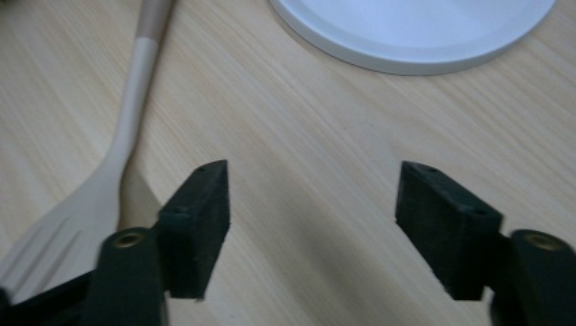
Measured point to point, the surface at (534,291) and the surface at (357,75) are 15.5 centimetres apart.
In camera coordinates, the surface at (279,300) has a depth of 15.0 centimetres.
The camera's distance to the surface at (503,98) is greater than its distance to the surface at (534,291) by 12.8 centimetres.
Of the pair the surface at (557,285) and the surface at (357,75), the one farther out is the surface at (357,75).
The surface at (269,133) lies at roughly 17.6 centimetres from the camera.
